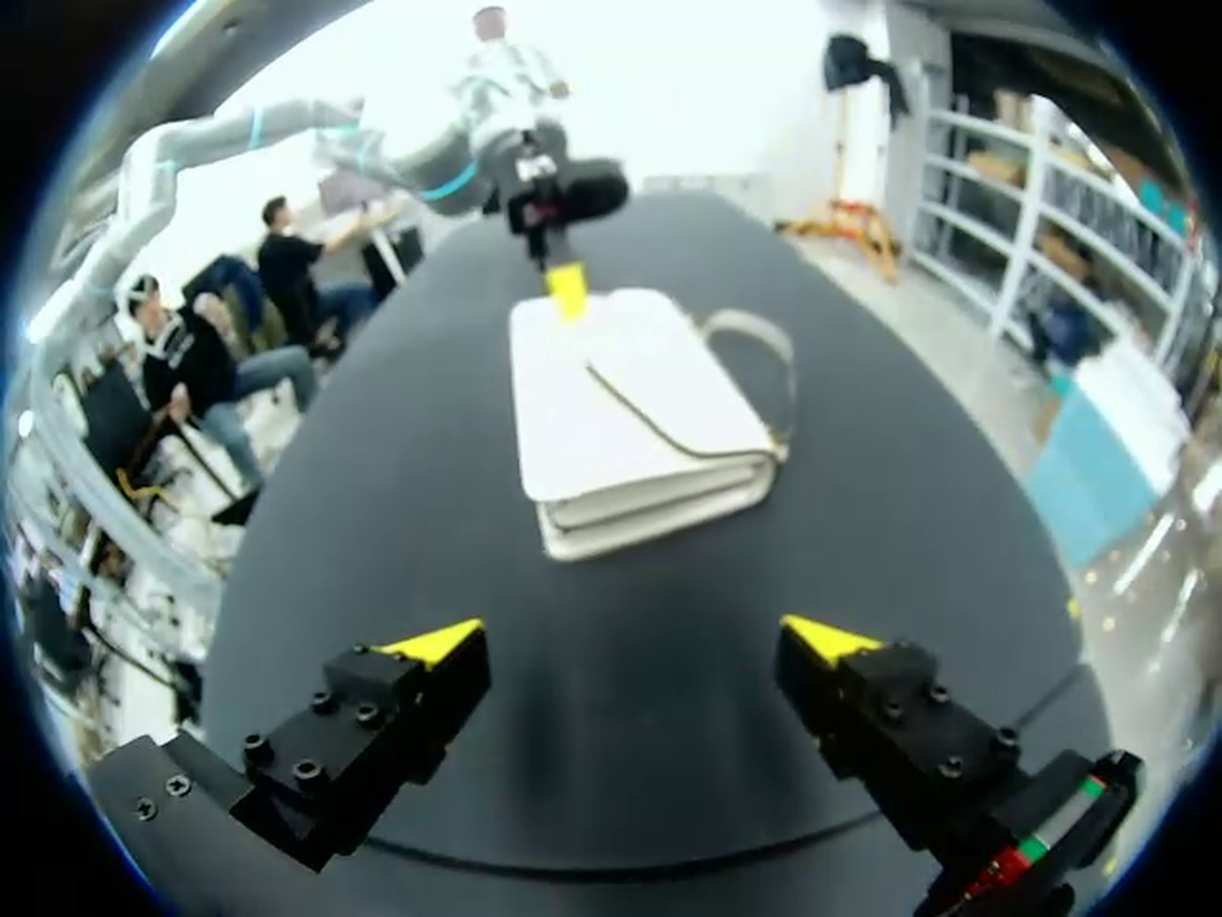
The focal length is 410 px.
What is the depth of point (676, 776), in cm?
14.7
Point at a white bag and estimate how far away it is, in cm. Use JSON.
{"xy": [642, 444], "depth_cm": 20.4}
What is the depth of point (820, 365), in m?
0.333
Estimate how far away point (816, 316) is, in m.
0.395
